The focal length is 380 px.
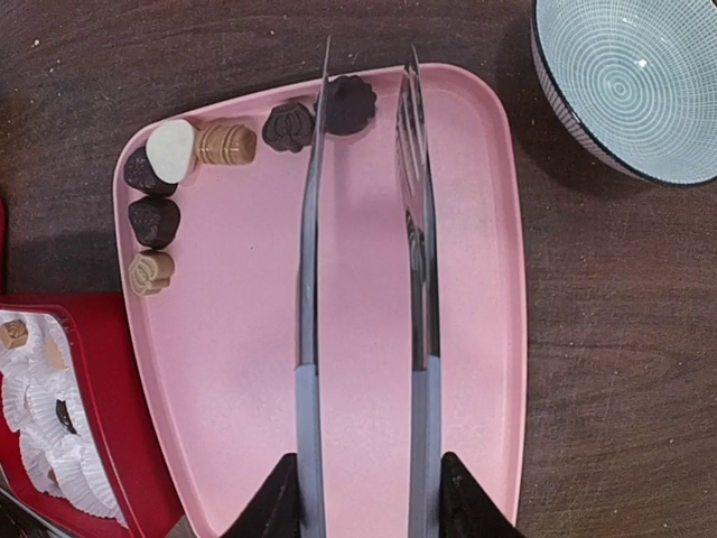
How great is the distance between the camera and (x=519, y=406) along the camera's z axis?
0.565 ft

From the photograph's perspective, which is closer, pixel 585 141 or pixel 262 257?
pixel 585 141

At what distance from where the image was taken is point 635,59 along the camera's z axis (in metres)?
0.139

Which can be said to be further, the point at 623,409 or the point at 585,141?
the point at 623,409

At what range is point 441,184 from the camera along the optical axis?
0.175m

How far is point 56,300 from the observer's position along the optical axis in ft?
0.565

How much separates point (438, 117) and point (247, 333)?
0.150 m

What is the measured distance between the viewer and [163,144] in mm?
177

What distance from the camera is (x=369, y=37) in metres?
0.175

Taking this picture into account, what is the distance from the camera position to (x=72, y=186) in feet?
0.700

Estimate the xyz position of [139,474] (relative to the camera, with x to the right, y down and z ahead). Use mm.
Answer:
(-144, 133, 189)

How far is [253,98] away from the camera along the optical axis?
0.173 meters

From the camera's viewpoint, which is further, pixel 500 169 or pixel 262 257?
pixel 262 257

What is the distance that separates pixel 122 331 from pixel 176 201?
0.086m

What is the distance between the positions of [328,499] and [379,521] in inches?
1.38

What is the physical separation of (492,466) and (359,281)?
129mm

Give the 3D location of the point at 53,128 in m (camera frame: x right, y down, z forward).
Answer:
(-0.242, -0.107, 0.213)
